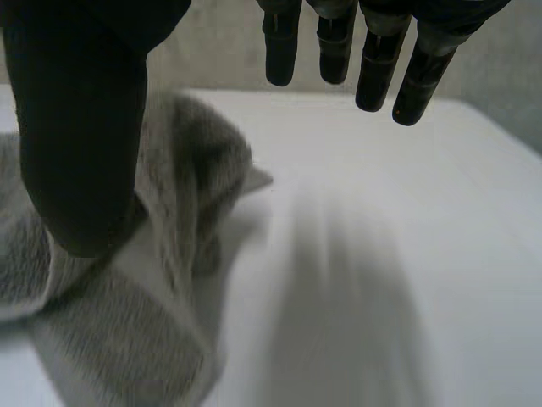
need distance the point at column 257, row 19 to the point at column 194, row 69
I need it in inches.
6.7 in
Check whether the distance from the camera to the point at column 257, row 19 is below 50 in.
Yes
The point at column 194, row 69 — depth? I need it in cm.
72.2 cm
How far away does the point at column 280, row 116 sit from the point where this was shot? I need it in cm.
63.6 cm
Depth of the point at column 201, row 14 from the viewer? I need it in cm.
66.5 cm
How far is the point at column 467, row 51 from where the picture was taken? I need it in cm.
64.5 cm
